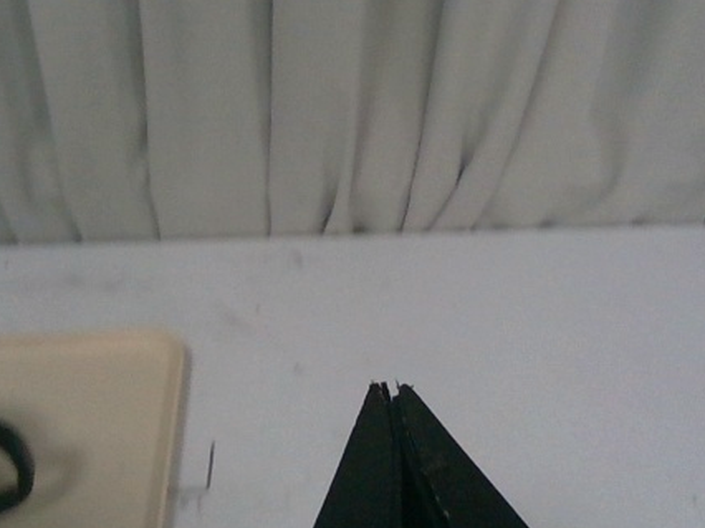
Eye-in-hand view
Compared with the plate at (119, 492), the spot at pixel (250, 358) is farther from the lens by 10 cm.
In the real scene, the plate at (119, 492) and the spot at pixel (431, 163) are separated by 35 cm, point to point.
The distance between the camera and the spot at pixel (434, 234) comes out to 62 cm.
